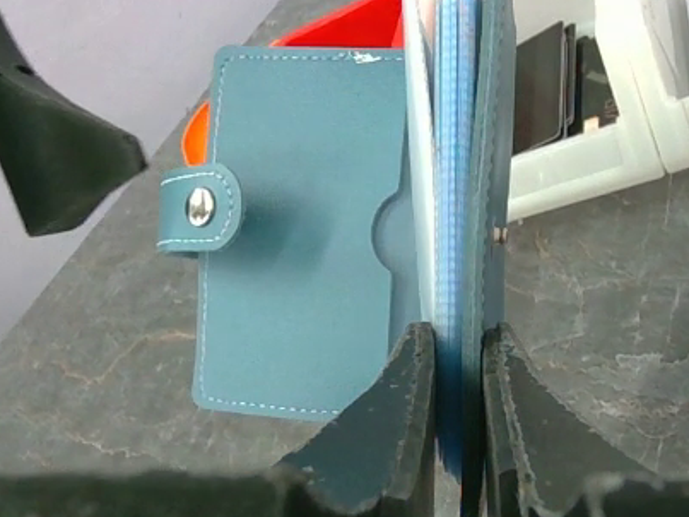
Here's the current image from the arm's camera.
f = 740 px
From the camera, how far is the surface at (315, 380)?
The surface at (315, 380) sits about 20.1cm away.
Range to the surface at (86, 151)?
Its depth is about 29.5cm.
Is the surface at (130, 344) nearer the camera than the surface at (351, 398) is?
no
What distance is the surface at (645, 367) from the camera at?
It's 28.5cm away.
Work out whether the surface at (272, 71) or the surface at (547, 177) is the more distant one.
The surface at (547, 177) is the more distant one.
